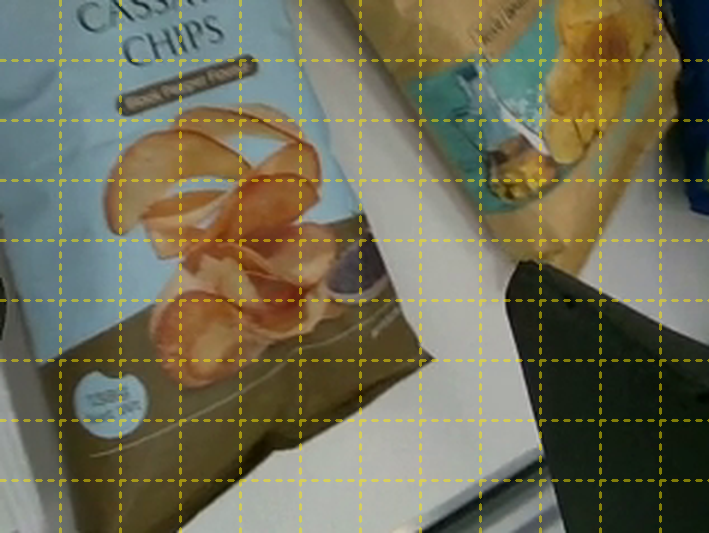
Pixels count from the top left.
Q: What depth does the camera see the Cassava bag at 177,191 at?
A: 32.1 cm
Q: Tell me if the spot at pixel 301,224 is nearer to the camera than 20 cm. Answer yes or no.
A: no
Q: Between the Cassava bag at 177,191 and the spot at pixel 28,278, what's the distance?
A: 6.5 cm
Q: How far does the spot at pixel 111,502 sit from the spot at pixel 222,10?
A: 19.4 cm
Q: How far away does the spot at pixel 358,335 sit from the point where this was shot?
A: 38.5 cm
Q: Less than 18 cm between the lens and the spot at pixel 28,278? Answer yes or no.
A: no
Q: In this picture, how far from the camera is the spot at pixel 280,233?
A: 35.1 cm
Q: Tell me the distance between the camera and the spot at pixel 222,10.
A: 33.5 cm
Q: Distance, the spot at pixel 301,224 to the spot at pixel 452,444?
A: 18.2 cm
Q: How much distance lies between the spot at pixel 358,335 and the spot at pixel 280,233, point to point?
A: 6.2 cm
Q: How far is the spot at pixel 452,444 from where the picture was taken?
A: 48.1 cm
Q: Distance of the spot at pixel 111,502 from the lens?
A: 33.3 cm
